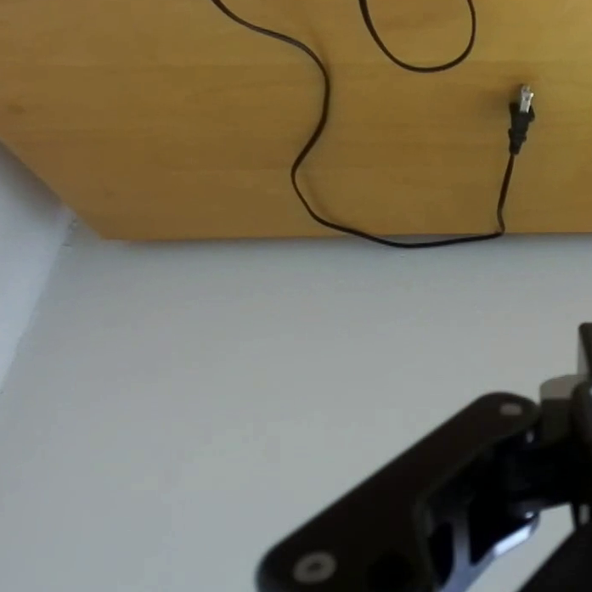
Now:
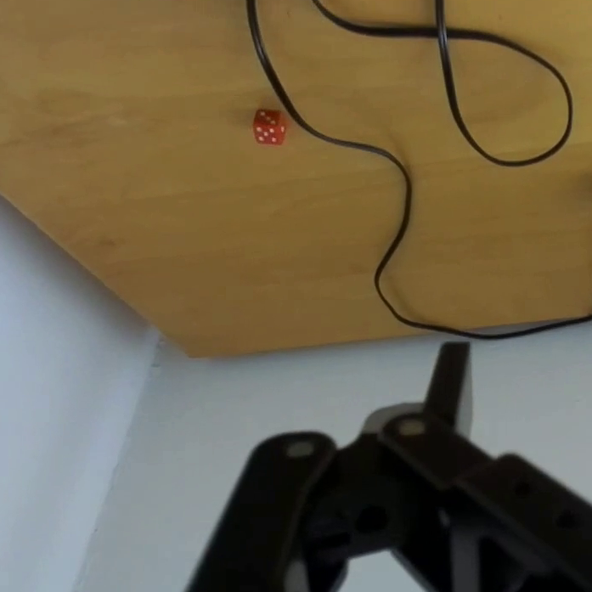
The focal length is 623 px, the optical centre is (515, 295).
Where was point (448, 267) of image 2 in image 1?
[362, 171]
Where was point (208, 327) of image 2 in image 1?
[123, 209]
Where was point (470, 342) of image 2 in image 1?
[383, 249]
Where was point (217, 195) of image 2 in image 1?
[133, 72]
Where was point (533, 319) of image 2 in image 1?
[444, 232]
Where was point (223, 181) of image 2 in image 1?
[140, 58]
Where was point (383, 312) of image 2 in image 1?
[300, 211]
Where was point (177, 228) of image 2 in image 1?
[91, 101]
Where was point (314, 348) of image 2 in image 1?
[231, 242]
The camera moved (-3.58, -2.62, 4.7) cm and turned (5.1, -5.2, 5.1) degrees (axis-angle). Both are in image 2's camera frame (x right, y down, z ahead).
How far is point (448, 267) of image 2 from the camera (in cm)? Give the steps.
Match in image 1: (362, 171)
Lens distortion: small
Corrected for the turn = (362, 171) rotated by (-5.1, 5.2, -5.1) degrees = (415, 241)
Shift in x = 415 - 448 = -33 px
Pixels from centre = 415 - 515 = -100 px
Depth = (focal length × move right - pixels from centre × move ahead) / shift = (623 × (-3.58) - (-100) × 4.7) / (-33) = (-2230.34 - (-470)) / (-33) = -1760.34 / (-33) = 53.3 cm
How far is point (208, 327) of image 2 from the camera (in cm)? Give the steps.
Match in image 1: (123, 209)
Lens distortion: small
Corrected for the turn = (123, 209) rotated by (-5.1, 5.2, -5.1) degrees = (196, 299)
Shift in y = 299 - 327 = -28 px
Pixels from centre = 299 - 295 = 4 px
Depth = (focal length × move down - pixels from centre × move ahead) / shift = (623 × (-2.62) - 4 × 4.7) / (-28) = (-1632.26 - 18.8) / (-28) = -1651.06 / (-28) = 59.0 cm
